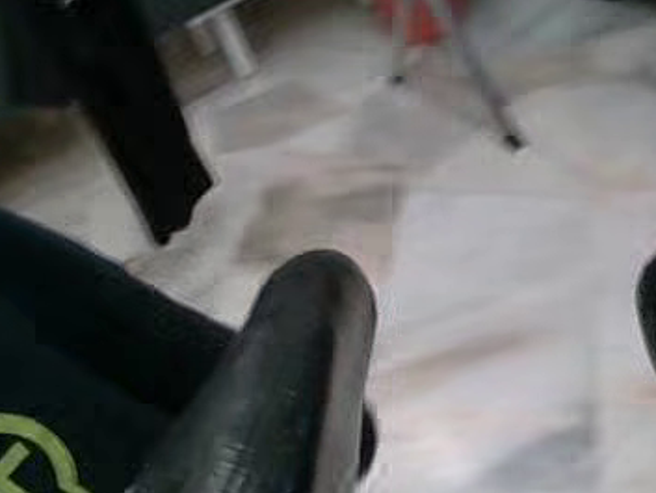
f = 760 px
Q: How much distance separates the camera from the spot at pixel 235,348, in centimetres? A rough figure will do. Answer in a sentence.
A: The spot at pixel 235,348 appears at a camera distance of 7 centimetres.
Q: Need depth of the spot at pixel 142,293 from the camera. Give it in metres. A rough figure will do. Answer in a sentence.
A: The depth of the spot at pixel 142,293 is 0.32 metres.
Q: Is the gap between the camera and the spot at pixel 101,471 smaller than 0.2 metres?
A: No
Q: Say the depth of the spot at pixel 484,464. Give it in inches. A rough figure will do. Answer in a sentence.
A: The range from the camera to the spot at pixel 484,464 is 34 inches.
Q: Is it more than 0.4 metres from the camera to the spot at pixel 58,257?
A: No
